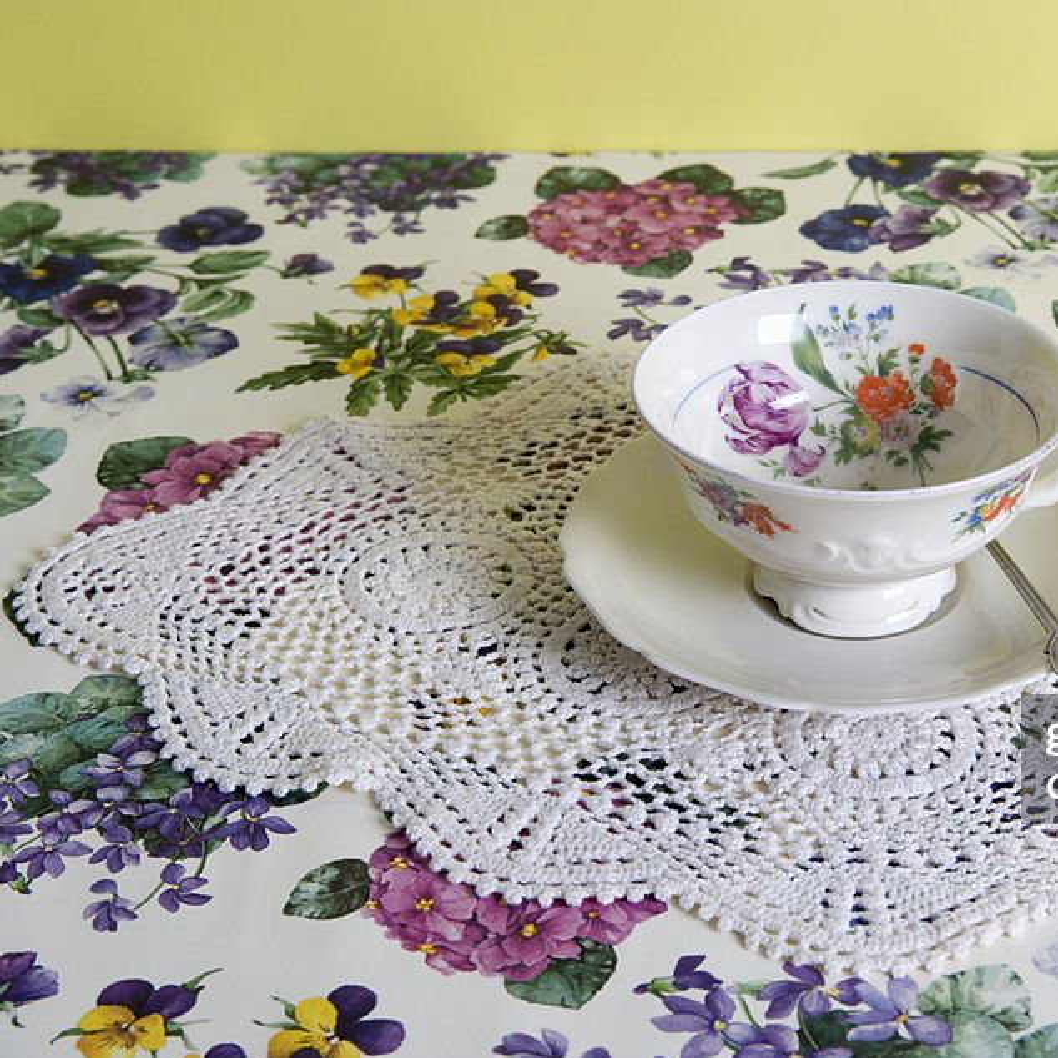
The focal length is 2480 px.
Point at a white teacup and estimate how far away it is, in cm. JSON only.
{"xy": [870, 439], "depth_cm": 65.5}
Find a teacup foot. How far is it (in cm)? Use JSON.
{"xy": [855, 601], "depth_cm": 60.9}
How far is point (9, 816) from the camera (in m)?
0.58
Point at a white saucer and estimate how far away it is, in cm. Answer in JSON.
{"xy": [811, 670], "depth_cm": 60.0}
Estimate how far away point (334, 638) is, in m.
0.63
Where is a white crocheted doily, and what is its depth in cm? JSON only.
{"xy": [760, 800], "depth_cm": 58.3}
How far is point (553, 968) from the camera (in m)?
0.55
